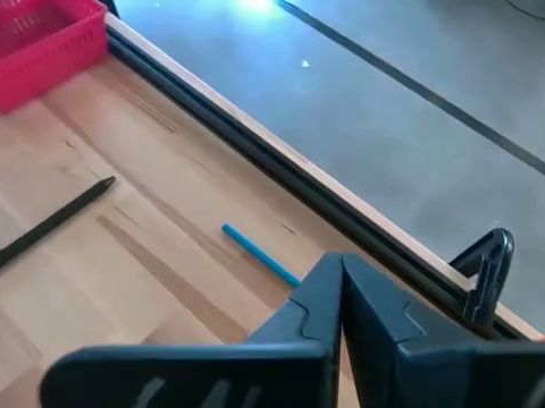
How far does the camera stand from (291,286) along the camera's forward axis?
0.319 m

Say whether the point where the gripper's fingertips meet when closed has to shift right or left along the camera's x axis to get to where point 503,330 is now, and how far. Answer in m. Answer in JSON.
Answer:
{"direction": "right", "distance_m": 0.176}

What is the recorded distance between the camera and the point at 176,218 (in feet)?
1.135

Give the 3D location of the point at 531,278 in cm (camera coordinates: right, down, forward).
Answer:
(95.2, 27.4, 125.7)

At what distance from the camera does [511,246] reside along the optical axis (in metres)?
0.295

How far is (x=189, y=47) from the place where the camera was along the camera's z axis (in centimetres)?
174.8

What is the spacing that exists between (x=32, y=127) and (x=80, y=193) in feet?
0.319

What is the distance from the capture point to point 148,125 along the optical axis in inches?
15.67

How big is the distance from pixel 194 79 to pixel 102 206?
0.170 meters

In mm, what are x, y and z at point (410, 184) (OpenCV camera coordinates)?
(557, -80, 1440)

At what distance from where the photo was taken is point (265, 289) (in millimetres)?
316

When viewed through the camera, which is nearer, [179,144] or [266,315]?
[266,315]

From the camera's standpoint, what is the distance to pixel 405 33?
1938 mm

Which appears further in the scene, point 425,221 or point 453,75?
point 453,75

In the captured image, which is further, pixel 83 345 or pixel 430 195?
pixel 430 195

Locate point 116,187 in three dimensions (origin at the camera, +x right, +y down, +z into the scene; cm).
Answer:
(-14.4, -1.5, 35.8)

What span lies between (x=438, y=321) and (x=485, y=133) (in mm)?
1851

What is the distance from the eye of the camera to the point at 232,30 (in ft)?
6.017

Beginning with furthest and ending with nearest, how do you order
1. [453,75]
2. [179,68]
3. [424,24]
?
[424,24] → [453,75] → [179,68]

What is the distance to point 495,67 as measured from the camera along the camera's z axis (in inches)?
73.19

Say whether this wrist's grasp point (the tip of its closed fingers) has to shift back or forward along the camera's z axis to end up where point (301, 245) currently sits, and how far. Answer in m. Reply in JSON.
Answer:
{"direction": "forward", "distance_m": 0.231}

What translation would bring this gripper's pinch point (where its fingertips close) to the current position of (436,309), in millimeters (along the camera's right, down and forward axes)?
(124, 76, 206)

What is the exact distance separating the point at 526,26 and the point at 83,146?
262.3 cm

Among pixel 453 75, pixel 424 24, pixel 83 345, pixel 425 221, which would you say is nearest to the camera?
pixel 83 345

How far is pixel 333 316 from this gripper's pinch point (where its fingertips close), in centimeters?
4.2

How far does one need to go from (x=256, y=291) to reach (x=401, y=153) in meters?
1.356

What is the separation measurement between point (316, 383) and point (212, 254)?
30.0cm
